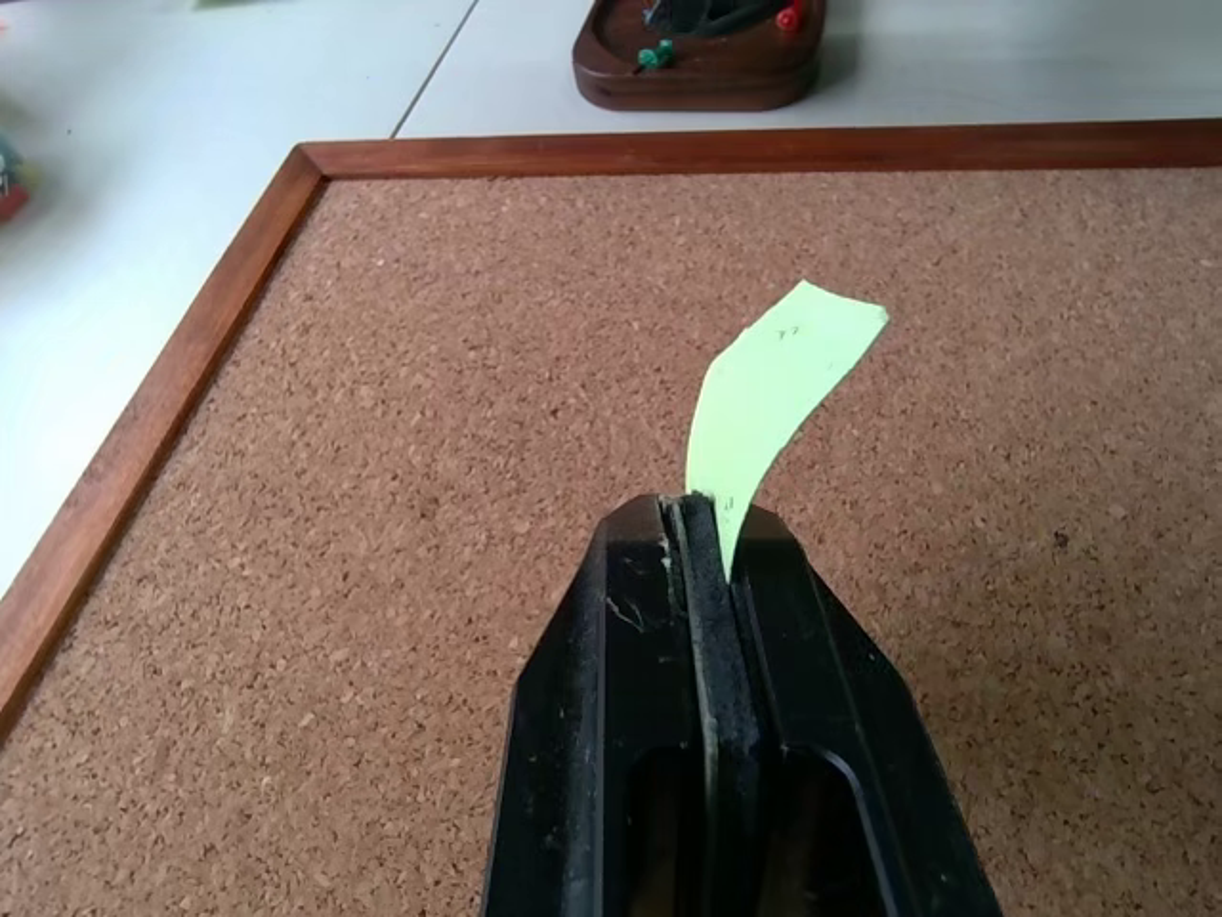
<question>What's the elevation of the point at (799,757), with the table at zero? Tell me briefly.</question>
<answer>It's 71 mm up.</answer>
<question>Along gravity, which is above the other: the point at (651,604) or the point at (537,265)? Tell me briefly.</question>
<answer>The point at (651,604) is higher.</answer>
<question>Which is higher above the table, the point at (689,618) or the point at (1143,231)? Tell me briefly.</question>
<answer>The point at (689,618) is higher.</answer>
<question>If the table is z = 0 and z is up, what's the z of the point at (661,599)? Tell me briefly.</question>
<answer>Its height is 68 mm.</answer>
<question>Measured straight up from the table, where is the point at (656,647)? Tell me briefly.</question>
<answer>Its height is 70 mm.</answer>
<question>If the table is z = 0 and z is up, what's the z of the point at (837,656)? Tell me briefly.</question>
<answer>Its height is 67 mm.</answer>
